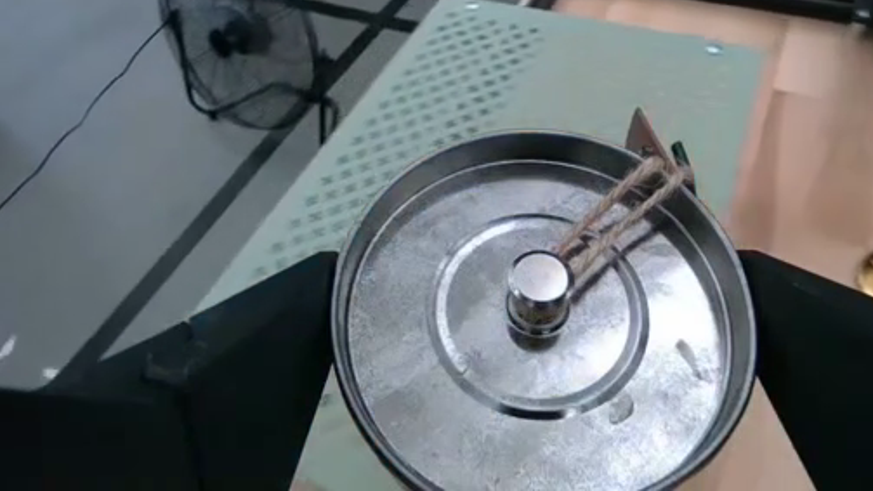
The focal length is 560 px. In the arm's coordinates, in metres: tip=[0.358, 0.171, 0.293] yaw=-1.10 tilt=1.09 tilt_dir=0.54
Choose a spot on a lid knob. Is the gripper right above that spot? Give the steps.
Lid knob: at (538, 302)
Going straight down, the gripper lands at: (542, 282)
Error right in the image ≈ -0.001 m
Error up in the image ≈ -0.008 m
Image right, in the arm's axes = (cos(yaw), sin(yaw)) = (cos(-1.10), sin(-1.10)) = (0.454, -0.891)
Image up, in the arm's axes = (-sin(yaw), cos(yaw)) = (0.891, 0.454)
Move = error right * image right + error up * image up = -0.001 * (0.454, -0.891) + (-0.008) * (0.891, 0.454) = (-0.008, -0.003) m
New position = tip + move = (0.358, 0.171) + (-0.008, -0.003) = (0.350, 0.168) m
Length of the move = sqrt((-0.008)^2 + (-0.003)^2) = 0.009 m
Lined up (within 0.02 m)? 0.009 < 0.02, so yes
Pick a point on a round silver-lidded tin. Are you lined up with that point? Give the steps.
Round silver-lidded tin: at (514, 392)
Going straight down, the gripper lands at: (542, 282)
Error right in the image ≈ -0.007 m
Error up in the image ≈ -0.020 m
Image right, in the arm's axes = (cos(yaw), sin(yaw)) = (cos(-1.10), sin(-1.10)) = (0.454, -0.891)
Image up, in the arm's axes = (-sin(yaw), cos(yaw)) = (0.891, 0.454)
Move = error right * image right + error up * image up = -0.007 * (0.454, -0.891) + (-0.020) * (0.891, 0.454) = (-0.021, -0.003) m
New position = tip + move = (0.358, 0.171) + (-0.021, -0.003) = (0.337, 0.168) m
Length of the move = sqrt((-0.021)^2 + (-0.003)^2) = 0.021 m
Lined up (within 0.02 m)? 0.021 >= 0.02, so no
